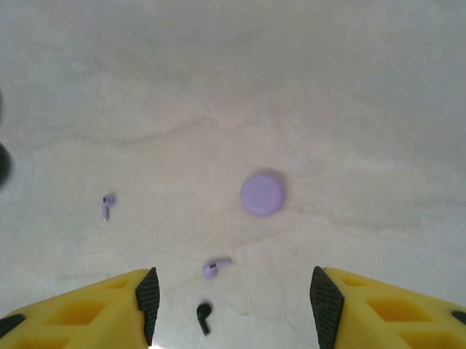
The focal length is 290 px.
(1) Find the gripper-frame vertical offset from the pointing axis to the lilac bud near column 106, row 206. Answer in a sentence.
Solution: Go 13.0 cm down.
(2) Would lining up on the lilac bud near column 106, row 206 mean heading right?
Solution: no
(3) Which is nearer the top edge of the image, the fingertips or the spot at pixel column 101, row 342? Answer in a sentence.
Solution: The fingertips are nearer the top of the image than the spot at pixel column 101, row 342.
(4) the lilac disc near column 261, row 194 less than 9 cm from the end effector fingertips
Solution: no
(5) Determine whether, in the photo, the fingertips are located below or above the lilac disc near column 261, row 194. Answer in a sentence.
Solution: The fingertips appear below the lilac disc near column 261, row 194 in the photo.
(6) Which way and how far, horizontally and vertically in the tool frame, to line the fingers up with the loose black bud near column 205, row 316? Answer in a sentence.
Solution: Move 2.8 cm left and 20.4 cm down.
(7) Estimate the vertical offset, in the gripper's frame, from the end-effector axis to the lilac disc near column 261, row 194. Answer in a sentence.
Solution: The gripper should go 8.8 cm down.
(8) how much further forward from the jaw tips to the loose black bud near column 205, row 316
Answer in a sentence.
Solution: That'd be 14.4 cm.
